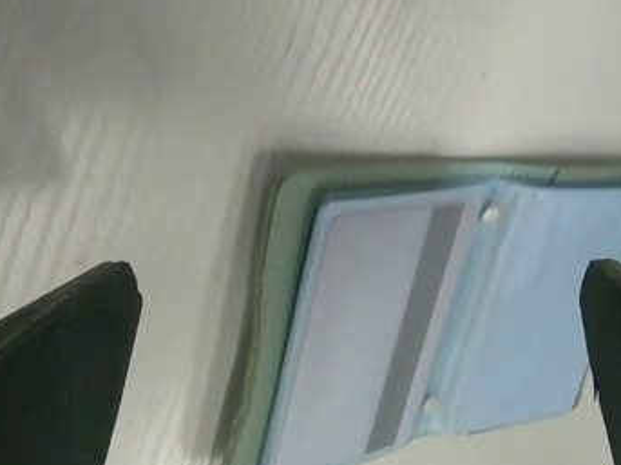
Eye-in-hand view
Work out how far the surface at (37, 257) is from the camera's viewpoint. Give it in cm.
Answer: Somewhere near 17.2 cm.
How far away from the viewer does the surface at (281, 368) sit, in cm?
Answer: 21.5 cm.
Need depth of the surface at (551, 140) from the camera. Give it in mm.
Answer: Roughly 238 mm.
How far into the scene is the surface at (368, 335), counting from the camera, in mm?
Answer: Roughly 226 mm.
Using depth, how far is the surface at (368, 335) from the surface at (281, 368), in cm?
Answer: I get 2.8 cm.
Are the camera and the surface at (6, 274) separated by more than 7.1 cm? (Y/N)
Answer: Y
